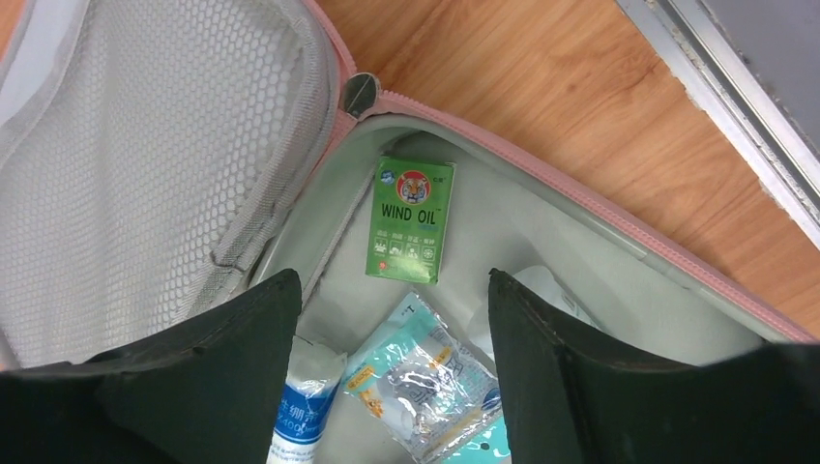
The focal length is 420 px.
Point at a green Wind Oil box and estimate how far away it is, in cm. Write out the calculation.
Location: (411, 219)
Edge pixels: (401, 280), (416, 159)
Apparent size = sqrt((416 - 401)^2 + (280 - 159)^2) = 122 px
Actual size ≈ 5.7 cm
Distance = focal length * actual size / apparent size = 420 * 5.7 / 122 = 19.6 cm
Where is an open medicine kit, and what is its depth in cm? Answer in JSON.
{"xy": [512, 227], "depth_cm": 20.0}
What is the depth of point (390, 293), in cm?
21.9
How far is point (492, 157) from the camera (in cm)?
12.1
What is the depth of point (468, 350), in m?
0.218
